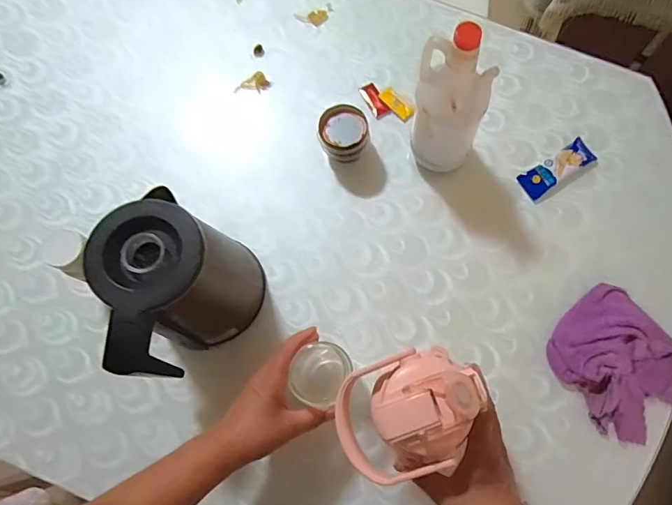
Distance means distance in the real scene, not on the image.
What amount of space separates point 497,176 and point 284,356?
0.393m

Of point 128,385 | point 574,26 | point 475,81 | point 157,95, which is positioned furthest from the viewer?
point 574,26

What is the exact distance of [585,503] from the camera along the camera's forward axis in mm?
487

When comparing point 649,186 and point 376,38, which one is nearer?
point 649,186

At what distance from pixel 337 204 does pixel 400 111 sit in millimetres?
179

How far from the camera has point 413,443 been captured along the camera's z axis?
13.64 inches

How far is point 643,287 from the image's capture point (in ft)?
1.785

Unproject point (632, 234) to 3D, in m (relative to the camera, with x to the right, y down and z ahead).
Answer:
(0.412, -0.026, 0.565)

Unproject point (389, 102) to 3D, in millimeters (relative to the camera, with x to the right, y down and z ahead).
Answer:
(84, -227, 674)

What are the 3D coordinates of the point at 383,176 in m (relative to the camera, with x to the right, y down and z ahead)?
(0.072, -0.108, 0.635)

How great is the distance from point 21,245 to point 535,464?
2.437 ft

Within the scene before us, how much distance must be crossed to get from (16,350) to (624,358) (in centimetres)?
78.4

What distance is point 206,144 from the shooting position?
2.270 feet

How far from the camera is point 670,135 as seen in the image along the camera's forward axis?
61.6cm

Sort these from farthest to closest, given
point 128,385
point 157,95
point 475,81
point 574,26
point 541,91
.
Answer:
point 574,26
point 157,95
point 541,91
point 128,385
point 475,81

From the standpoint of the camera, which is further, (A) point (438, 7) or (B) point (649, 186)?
(A) point (438, 7)

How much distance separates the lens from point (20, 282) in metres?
0.653

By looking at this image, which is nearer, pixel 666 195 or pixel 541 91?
pixel 666 195

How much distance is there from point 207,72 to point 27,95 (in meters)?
0.272

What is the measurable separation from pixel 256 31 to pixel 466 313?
0.546m

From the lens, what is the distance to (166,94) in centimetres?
72.1

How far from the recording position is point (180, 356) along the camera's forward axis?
0.585 metres

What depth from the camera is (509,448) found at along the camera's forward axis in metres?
0.520
